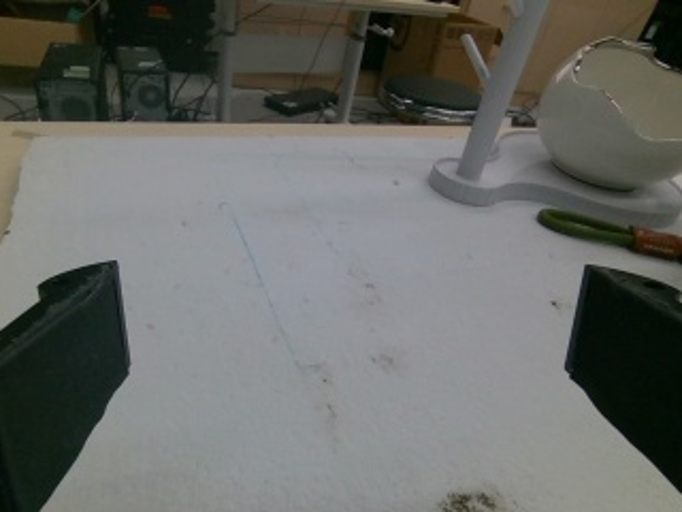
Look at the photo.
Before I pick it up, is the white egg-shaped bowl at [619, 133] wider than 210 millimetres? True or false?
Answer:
False.
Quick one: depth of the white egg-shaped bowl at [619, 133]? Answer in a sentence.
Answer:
The depth is 355 millimetres.
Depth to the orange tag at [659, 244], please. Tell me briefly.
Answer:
Close to 339 millimetres.
